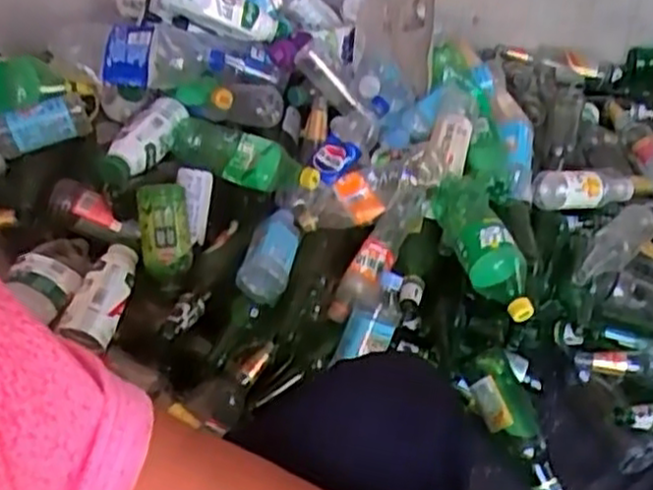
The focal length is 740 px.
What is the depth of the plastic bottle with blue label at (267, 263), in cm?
102.3
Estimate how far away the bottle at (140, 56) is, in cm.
109.7
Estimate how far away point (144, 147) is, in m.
1.03
